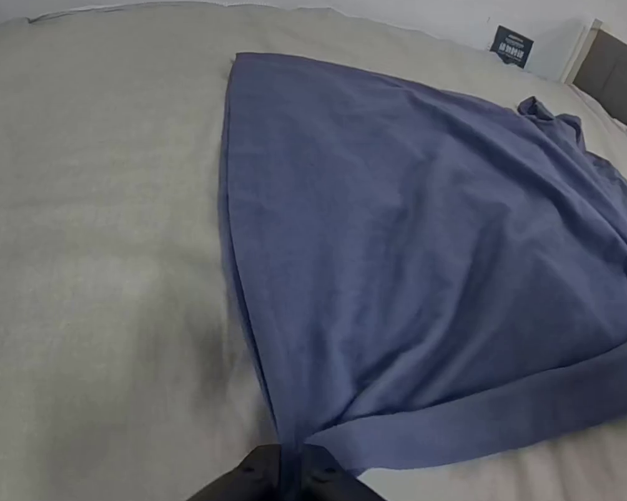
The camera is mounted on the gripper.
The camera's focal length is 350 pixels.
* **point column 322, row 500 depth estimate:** 7.0 cm
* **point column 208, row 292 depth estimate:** 18.2 cm
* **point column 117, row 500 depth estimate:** 10.5 cm
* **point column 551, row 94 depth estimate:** 78.3 cm
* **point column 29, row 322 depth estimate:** 14.7 cm
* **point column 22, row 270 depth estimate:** 16.6 cm
